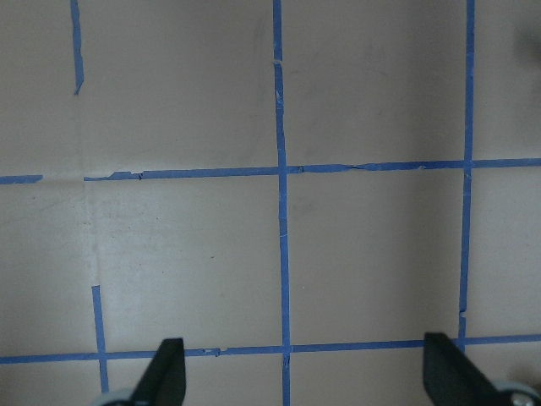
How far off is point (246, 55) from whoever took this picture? 48.3 centimetres
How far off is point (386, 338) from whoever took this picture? 53.3 centimetres
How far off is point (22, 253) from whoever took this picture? 50.9 centimetres
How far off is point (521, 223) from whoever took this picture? 51.6 centimetres
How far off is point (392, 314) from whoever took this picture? 52.9 centimetres
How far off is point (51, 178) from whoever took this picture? 49.8 centimetres
